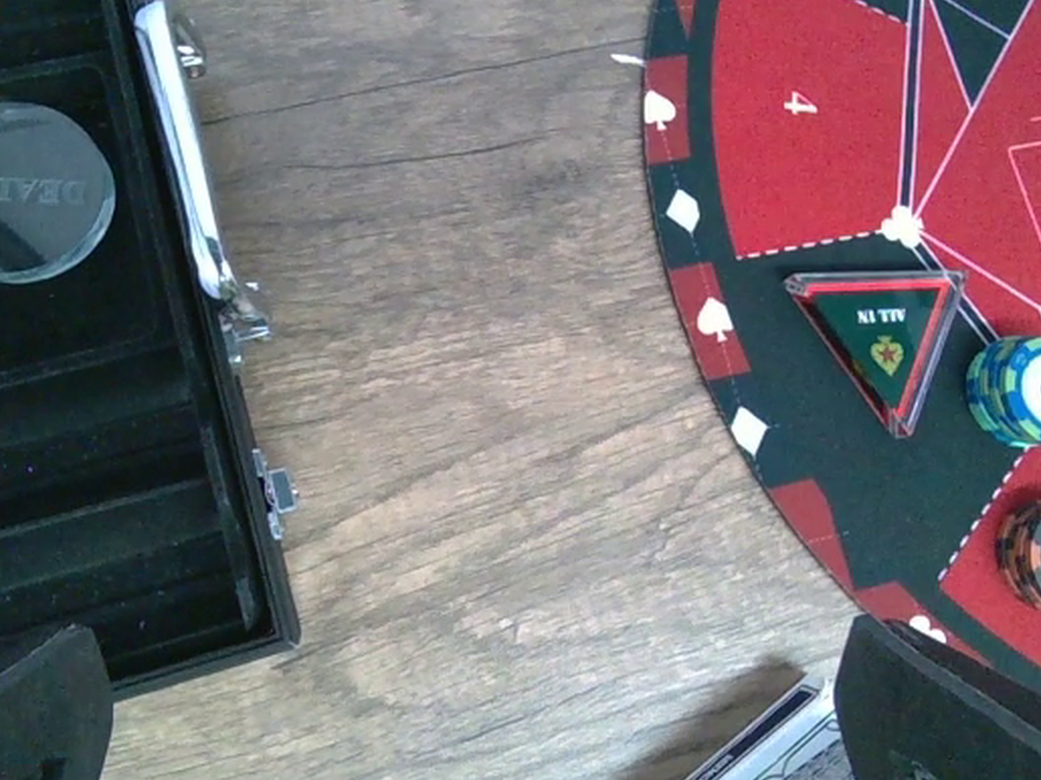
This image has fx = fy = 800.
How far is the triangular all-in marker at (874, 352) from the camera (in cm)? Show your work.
Real size: about 5.1 cm
Opposite edges: (874, 273), (874, 409)
Size in pixels = 409 - 273 = 136 px
Distance from the camera = focal length * real size / size in pixels = 800 * 5.1 / 136 = 30.0 cm
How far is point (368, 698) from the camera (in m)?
0.253
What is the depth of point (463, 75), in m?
0.298
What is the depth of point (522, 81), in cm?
30.0
